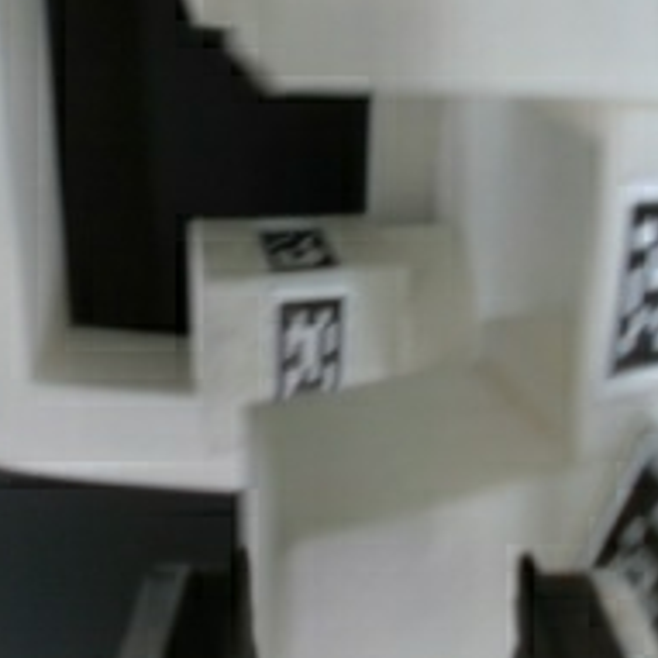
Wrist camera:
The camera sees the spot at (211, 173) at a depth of 19 cm.
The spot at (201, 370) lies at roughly 16 cm from the camera.
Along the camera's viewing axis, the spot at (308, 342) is 17 cm out.
